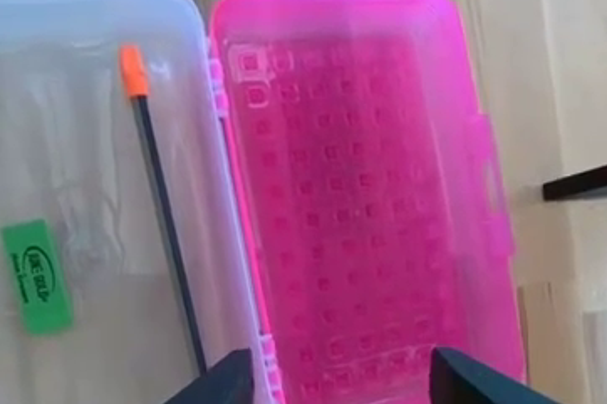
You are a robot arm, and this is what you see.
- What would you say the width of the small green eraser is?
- ~2.1 cm.
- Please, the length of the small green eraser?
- ~5.0 cm.
